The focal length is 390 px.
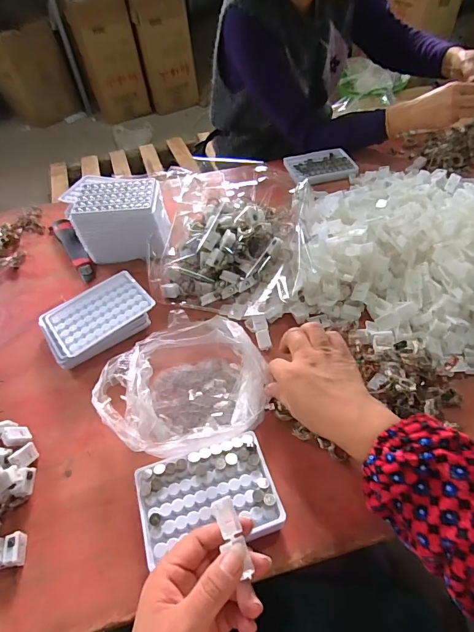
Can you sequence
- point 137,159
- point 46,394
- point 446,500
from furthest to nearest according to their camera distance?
point 137,159 > point 46,394 > point 446,500

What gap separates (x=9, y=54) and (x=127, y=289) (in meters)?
2.223

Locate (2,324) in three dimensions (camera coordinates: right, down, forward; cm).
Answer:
(-35.8, 1.3, 59.5)

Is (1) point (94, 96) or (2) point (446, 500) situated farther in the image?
(1) point (94, 96)

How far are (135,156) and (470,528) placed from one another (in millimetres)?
1903

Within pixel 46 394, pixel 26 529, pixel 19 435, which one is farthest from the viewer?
pixel 46 394

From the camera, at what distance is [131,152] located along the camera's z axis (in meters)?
1.847

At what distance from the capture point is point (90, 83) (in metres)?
2.241

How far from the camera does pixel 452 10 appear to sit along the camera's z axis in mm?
1841

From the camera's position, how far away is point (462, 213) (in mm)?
550

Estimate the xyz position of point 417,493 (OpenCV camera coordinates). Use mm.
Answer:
(142, 140, 307)

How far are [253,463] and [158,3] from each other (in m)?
2.291

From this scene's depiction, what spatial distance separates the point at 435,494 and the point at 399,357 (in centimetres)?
18.7

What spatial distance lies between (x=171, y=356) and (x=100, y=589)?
0.252 meters

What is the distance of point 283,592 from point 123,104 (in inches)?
97.71

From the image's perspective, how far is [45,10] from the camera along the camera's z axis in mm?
1958

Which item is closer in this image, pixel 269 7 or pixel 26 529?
pixel 26 529

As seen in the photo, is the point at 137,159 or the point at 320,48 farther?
the point at 137,159

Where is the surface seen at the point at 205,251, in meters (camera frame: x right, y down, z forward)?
(-0.047, -0.094, 0.573)

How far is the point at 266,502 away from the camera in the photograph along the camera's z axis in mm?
370

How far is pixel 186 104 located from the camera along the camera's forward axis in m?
2.289

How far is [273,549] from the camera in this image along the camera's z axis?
1.202ft

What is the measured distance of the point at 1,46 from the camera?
1990 millimetres
